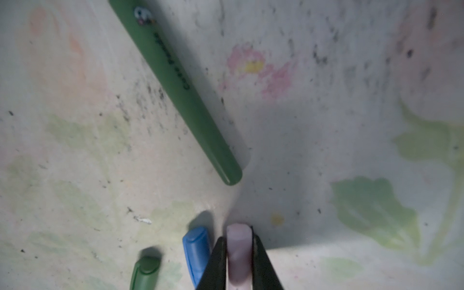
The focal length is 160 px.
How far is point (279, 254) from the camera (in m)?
0.10
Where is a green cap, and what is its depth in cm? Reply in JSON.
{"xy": [144, 279], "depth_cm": 10.2}
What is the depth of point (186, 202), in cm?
9.3
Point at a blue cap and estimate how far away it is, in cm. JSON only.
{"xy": [195, 241], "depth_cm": 9.0}
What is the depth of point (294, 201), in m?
0.08
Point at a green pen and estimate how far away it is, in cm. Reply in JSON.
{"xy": [142, 27], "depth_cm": 5.9}
